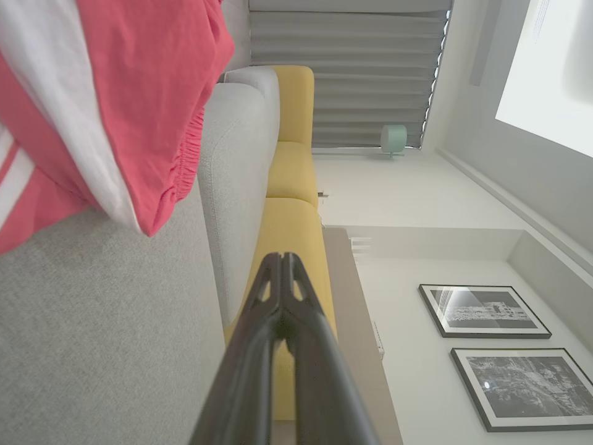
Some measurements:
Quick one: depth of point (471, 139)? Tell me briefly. 329.2 centimeters or so.
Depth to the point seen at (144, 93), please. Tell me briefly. About 13.7 centimeters from the camera.
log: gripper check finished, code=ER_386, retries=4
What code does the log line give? The log line gives the code ER_386.
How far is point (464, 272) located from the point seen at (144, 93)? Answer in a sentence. It comes to 247.0 centimeters.
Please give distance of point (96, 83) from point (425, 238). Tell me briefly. Just about 236.7 centimeters.
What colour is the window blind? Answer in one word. Grey
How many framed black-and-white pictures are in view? Two pictures.
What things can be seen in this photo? There is a piece of striped clothing, upholstered furniture, a window blind, a small rounded object near the blind, framed pictures and the gripper.
